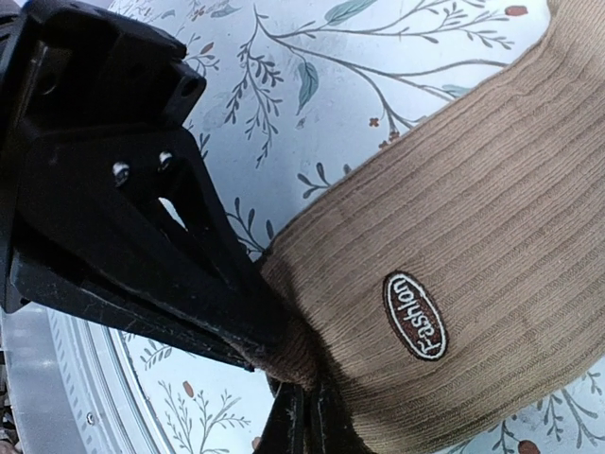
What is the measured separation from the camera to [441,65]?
0.320ft

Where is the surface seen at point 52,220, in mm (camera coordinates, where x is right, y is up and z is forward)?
(-56, 1, 57)

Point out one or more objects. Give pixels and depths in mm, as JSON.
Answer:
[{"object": "socks", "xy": [473, 208], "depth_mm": 81}, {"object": "label", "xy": [413, 316], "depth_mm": 83}]

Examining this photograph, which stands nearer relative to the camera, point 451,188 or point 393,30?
point 451,188

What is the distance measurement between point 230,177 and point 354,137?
0.191 ft

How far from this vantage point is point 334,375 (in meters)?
0.092

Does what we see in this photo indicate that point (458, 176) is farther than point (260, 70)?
No

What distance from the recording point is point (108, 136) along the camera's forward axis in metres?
0.069

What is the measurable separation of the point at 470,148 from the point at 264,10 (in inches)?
5.52

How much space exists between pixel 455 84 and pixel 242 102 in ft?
0.312

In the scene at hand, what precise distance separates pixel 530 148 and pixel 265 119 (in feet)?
0.340

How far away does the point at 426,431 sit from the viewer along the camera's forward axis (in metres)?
0.075

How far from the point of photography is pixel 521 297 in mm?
69

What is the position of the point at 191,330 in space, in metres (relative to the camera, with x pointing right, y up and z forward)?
(-0.031, -0.029, 0.081)

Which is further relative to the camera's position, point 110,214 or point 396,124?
point 396,124

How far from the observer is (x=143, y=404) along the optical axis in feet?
0.474

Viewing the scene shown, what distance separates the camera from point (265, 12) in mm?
153

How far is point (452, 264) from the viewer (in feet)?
0.265
